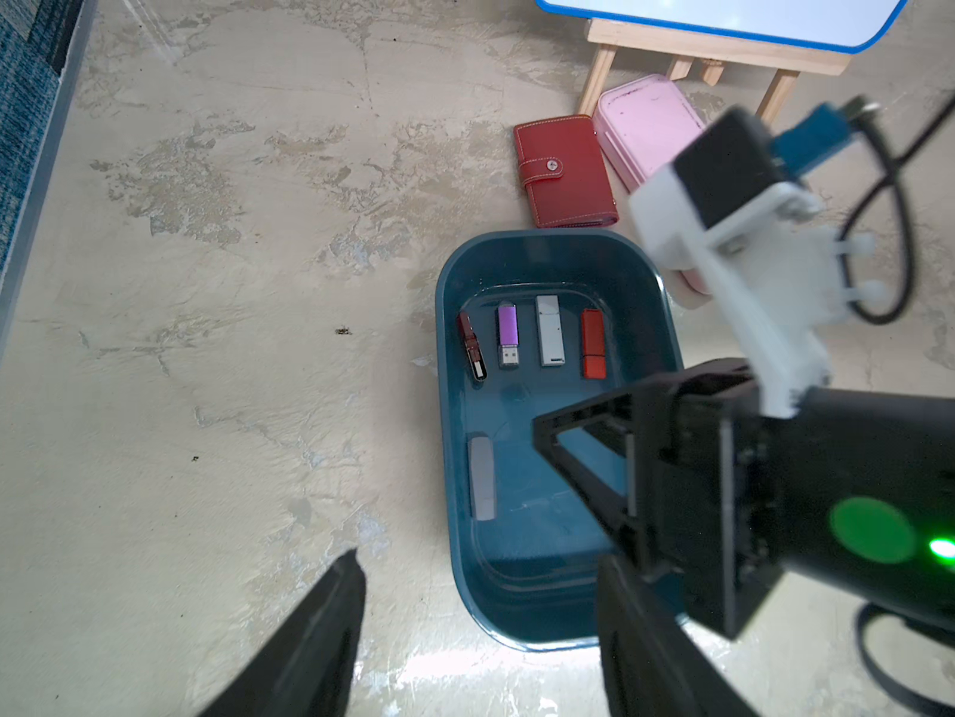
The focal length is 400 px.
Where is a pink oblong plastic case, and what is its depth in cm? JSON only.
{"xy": [642, 125], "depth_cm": 36.5}
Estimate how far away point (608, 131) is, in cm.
37.0
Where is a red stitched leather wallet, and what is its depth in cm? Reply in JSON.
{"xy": [562, 171], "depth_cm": 36.2}
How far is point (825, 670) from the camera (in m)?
0.288
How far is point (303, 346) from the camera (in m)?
0.315
